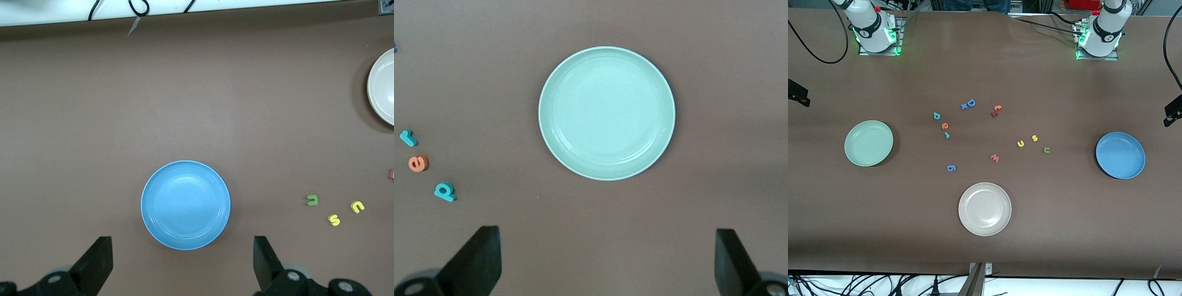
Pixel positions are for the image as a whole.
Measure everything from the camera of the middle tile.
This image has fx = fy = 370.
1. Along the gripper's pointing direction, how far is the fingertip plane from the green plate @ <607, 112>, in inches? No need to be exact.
15 inches.
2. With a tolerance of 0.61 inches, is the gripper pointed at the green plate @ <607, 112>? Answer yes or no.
No.
